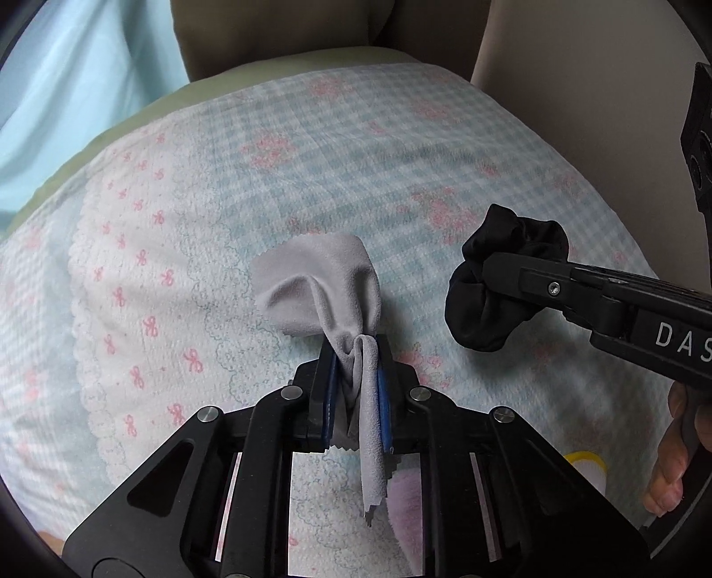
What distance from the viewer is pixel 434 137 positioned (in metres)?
0.218

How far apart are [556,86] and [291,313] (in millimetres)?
535

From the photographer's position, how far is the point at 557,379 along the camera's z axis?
13.2 cm

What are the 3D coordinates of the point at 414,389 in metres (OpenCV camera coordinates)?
(0.017, 0.035, 0.076)

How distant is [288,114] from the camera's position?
8.86 inches

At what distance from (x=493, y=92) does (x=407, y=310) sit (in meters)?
0.541

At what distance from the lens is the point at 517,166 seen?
21.1 centimetres

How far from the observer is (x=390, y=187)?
18.8 centimetres

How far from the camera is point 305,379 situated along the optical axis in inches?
3.36

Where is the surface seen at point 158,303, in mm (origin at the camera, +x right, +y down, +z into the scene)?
(-129, 20, 143)

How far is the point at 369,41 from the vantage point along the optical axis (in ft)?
1.205

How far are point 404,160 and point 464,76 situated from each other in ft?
1.495

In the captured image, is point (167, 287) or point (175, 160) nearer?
point (167, 287)

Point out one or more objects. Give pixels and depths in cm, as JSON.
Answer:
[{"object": "checked floral bedspread", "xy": [311, 177], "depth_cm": 18.9}, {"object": "grey microfibre cloth", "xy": [329, 293], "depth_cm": 10.0}]

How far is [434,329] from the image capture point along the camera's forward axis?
14.6cm

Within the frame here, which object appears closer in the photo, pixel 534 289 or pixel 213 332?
pixel 534 289

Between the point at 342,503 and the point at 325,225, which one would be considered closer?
the point at 342,503

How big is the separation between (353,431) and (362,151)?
0.633ft
